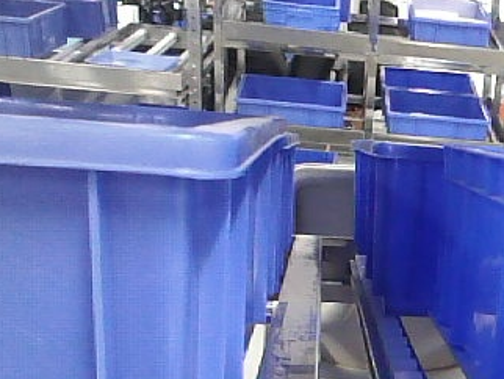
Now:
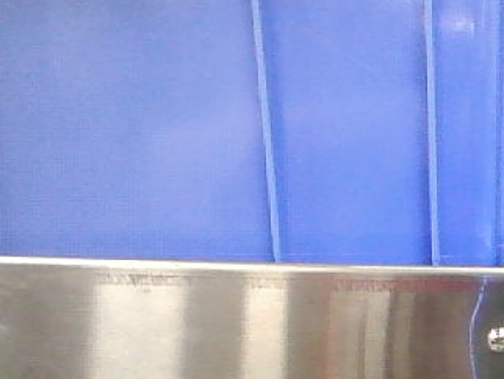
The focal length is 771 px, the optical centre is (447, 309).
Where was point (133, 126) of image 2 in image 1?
out of view
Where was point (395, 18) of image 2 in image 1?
[54, 283]
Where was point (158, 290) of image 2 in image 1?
out of view
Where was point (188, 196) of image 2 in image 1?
out of view
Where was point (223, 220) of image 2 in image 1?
out of view
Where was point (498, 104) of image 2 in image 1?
[182, 368]
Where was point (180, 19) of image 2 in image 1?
out of view
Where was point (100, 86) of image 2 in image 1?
out of view
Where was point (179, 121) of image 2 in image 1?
out of view
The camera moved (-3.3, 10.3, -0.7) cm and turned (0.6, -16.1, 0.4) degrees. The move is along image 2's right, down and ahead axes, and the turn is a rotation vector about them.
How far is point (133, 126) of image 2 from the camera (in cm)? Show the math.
In image 1: out of view, so can't triangulate
Depth by eye ≈ 31.0 cm
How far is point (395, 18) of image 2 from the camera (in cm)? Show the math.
In image 1: (54, 283)
Lens distortion: small
Without the rotation = (54, 283) rotated by (-0.6, 16.1, -0.4) degrees = (298, 295)
Parallax in y = 295 − 18 = 277 px
Pixels from centre = 295 − 309 = -14 px
Depth = (focal length × move down − pixels from centre × move ahead) ÷ parallax = (771 × 10.3 − (-14) × (-0.7)) ÷ 277 = (7941.3 − 9.8) ÷ 277 = 7931.5 ÷ 277 = 28.6 cm
